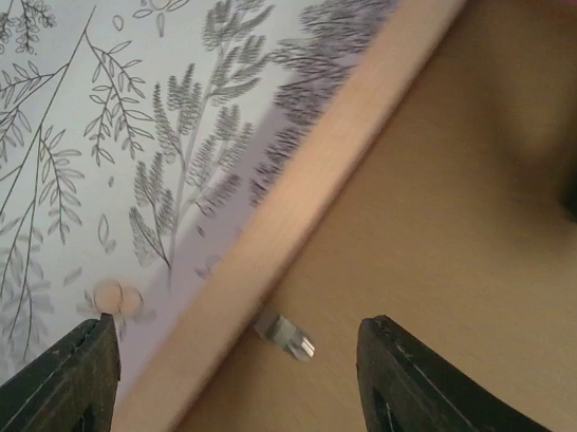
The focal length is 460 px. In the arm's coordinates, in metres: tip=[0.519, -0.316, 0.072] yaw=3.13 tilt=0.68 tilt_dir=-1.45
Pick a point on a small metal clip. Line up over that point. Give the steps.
Small metal clip: pixel (274, 326)
Where the gripper would land: (251, 327)
Offset right in the image ≈ 0.006 m
Offset up in the image ≈ 0.000 m
Image right, in the arm's axes = (cos(yaw), sin(yaw)) = (cos(3.13), sin(3.13)) = (-1.000, 0.012)
Image up, in the arm's axes = (-sin(yaw), cos(yaw)) = (-0.012, -1.000)
Move = offset right · image right + offset up · image up = 0.006 · (-1.000, 0.012) + 0.000 · (-0.012, -1.000) = (-0.006, 0.000) m
Target = tip + move = (0.519, -0.316) + (-0.006, 0.000) = (0.513, -0.316) m
Length of the move = √((-0.006)² + 0.000²) = 0.006 m
Lined up already (within 0.02 m)? 0.006 < 0.02, so yes
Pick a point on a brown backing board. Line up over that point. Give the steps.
Brown backing board: pixel (155, 402)
Where the gripper would land: (251, 327)
Offset right in the image ≈ -0.027 m
Offset up in the image ≈ -0.020 m
Image right, in the arm's axes = (cos(yaw), sin(yaw)) = (cos(3.13), sin(3.13)) = (-1.000, 0.012)
Image up, in the arm's axes = (-sin(yaw), cos(yaw)) = (-0.012, -1.000)
Move = offset right · image right + offset up · image up = -0.027 · (-1.000, 0.012) + (-0.020) · (-0.012, -1.000) = (0.027, 0.020) m
Target = tip + move = (0.519, -0.316) + (0.027, 0.020) = (0.546, -0.296) m
Length of the move = √(0.027² + 0.020²) = 0.034 m
Lined up already (within 0.02 m)? 0.034 ≥ 0.02, so no
